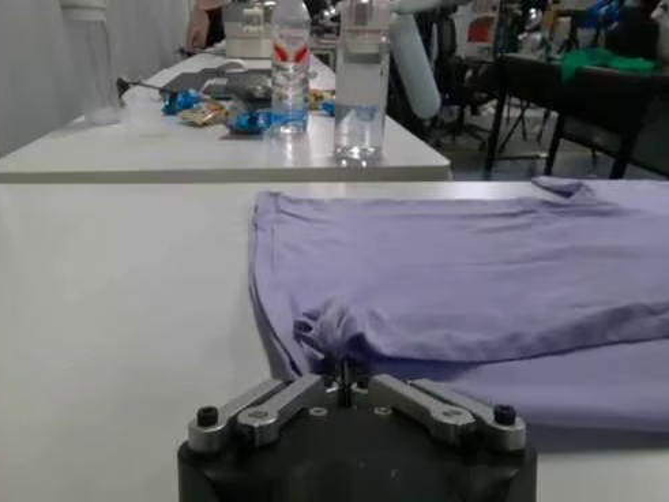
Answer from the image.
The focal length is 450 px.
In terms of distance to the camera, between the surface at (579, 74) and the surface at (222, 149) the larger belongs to the surface at (579, 74).
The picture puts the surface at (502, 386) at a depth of 240mm.
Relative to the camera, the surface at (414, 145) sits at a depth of 682mm.
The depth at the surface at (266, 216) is 406mm.
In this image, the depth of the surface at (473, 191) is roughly 514mm.
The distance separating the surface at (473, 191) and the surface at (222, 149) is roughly 345mm.
